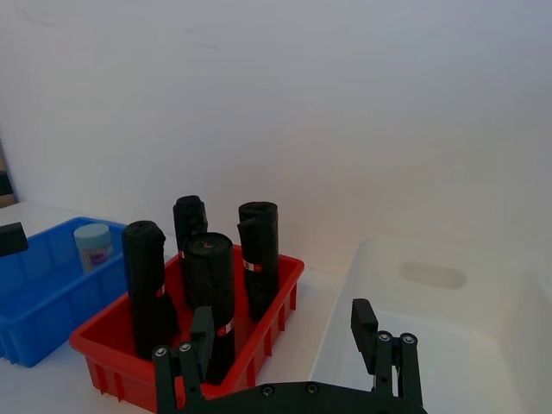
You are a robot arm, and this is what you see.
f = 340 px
[INFO] more distant of pixel (376, 218) / pixel (447, 24): Pixel (376, 218)
[INFO] farther one between pixel (218, 247) and pixel (385, 160): Pixel (385, 160)
[INFO] pixel (398, 65) distance from lens: 42.9 cm
[INFO] distance between the jar at (91, 246) and pixel (32, 378): 18.9 cm
